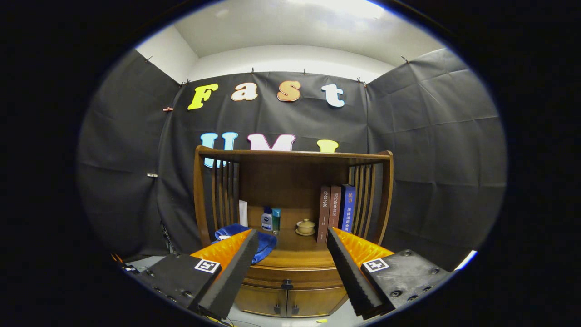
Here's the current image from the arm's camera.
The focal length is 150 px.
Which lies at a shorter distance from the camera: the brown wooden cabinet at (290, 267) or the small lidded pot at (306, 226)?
The brown wooden cabinet.
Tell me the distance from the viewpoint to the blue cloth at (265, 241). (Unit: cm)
Roughly 45.7 cm.
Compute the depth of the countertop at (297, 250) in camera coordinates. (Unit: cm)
Roughly 47.7 cm.
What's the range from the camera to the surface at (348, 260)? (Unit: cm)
Roughly 7.8 cm.
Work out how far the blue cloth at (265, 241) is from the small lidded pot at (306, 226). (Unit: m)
Roughly 0.209 m.
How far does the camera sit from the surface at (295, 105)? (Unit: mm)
Roughly 1195 mm.
